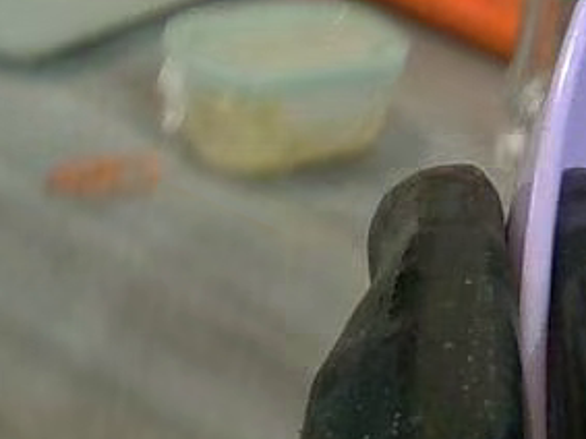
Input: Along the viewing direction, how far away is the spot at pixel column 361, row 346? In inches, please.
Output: I'd estimate 2.6 in.
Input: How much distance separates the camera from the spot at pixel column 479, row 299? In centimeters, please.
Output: The spot at pixel column 479, row 299 sits about 6.6 cm away.
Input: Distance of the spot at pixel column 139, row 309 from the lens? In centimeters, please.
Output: Roughly 24.1 cm.
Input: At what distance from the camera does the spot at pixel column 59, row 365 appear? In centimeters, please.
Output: Around 22.3 cm.
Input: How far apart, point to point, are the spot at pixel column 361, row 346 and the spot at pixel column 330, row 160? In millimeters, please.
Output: Around 246 mm, point to point.
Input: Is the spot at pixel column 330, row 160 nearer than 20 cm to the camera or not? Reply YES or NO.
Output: NO
